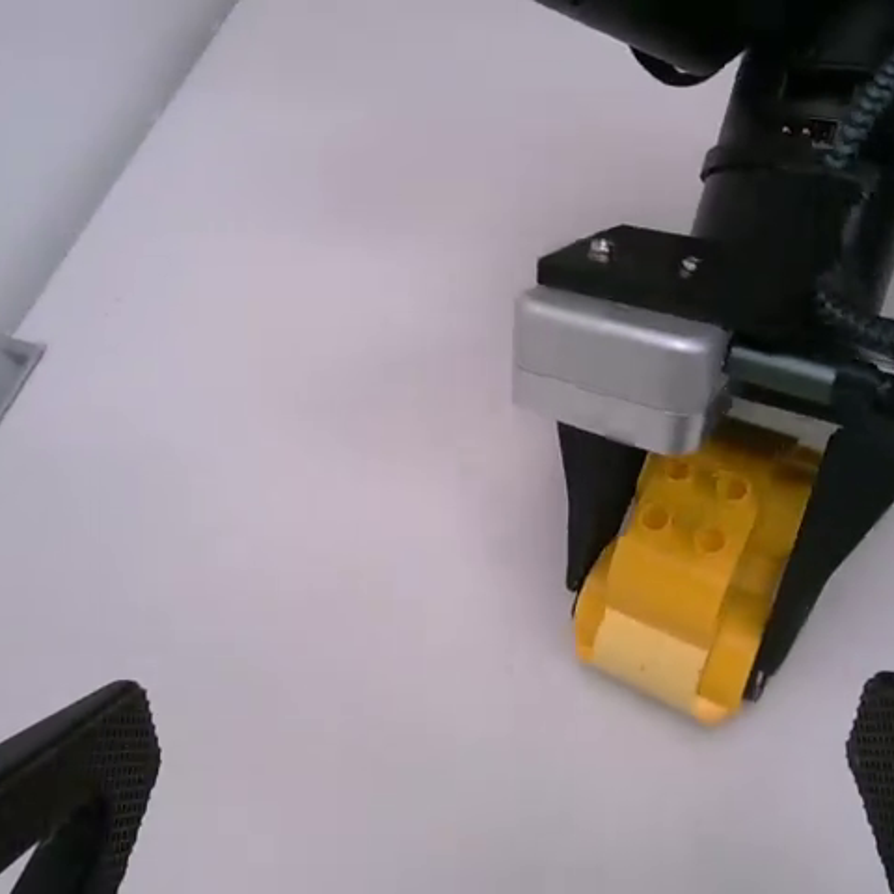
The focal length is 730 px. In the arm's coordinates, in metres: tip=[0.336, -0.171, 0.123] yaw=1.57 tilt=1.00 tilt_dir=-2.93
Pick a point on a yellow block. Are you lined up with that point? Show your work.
Yellow block: at (675, 604)
Going straight down, the gripper lands at: (657, 799)
Error right in the image ≈ 0.016 m
Error up in the image ≈ 0.047 m
Image right, in the arm's axes = (cos(yaw), sin(yaw)) = (cos(1.57), sin(1.57)) = (0.001, 1.000)
Image up, in the arm's axes = (-sin(yaw), cos(yaw)) = (-1.000, 0.001)
Move = error right × image right + error up × image up = 0.016 × (0.001, 1.000) + 0.047 × (-1.000, 0.001) = (-0.047, 0.016) m
Target = tip + move = (0.336, -0.171) + (-0.047, 0.016) = (0.289, -0.155) m
Distance to move = √((-0.047)² + 0.016²) = 0.050 m
Lined up (within 0.02 m)? 0.050 ≥ 0.02, so no
